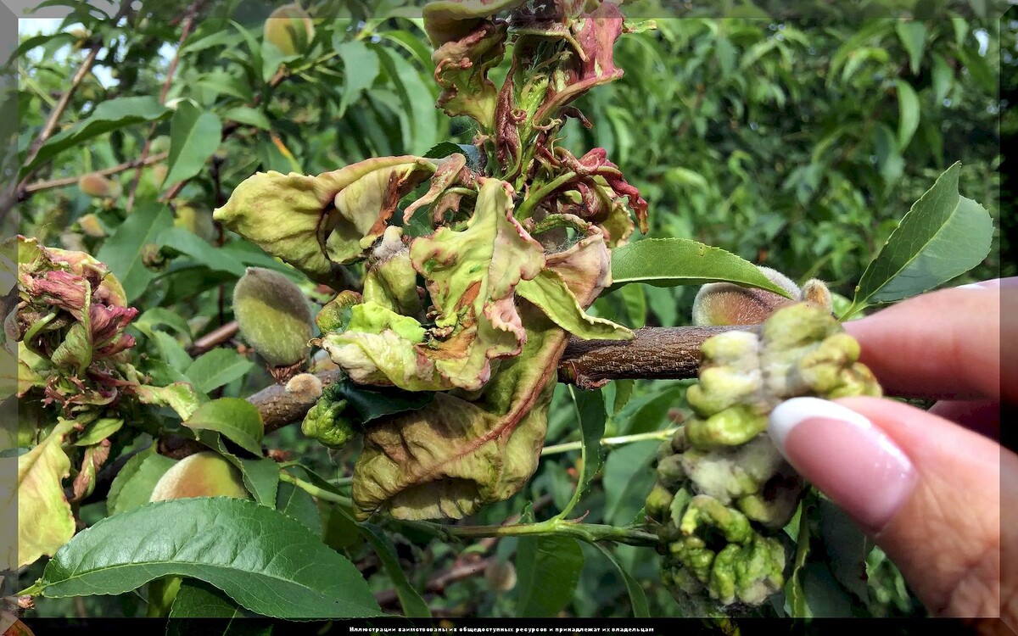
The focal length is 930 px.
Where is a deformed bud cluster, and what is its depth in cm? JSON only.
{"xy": [740, 458], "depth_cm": 10.7}
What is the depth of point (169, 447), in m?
0.160
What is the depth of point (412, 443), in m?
0.123
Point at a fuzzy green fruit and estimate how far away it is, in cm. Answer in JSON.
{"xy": [199, 479], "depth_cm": 14.9}
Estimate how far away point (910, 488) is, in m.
0.101
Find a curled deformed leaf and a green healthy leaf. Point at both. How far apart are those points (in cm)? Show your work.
Curled deformed leaf: pixel (321, 210), depth ≈ 12.8 cm
Green healthy leaf: pixel (213, 558), depth ≈ 13.3 cm
Offset across the image ≈ 5.2 cm
Depth offset = 13.3 − 12.8 = 0.5 cm
Total distance = √(offset across the image² + depth offset²) = √(5.2² + 0.5²) = 5.2 cm
